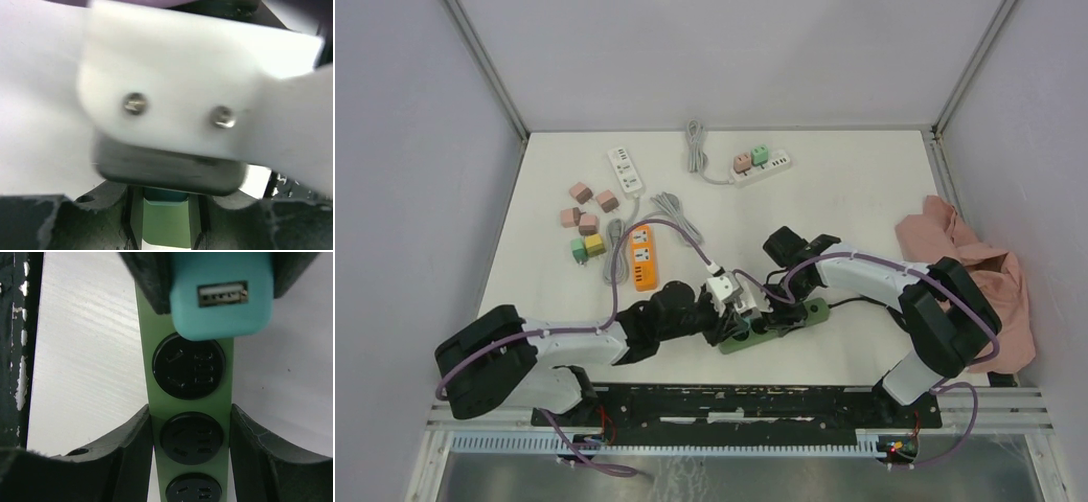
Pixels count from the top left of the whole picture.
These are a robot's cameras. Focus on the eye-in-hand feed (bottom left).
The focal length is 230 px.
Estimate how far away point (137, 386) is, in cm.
16.6
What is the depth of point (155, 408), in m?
0.121
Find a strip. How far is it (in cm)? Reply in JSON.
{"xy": [192, 405], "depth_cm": 12.1}
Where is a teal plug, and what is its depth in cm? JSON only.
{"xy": [219, 304], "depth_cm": 5.6}
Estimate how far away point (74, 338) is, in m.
0.158
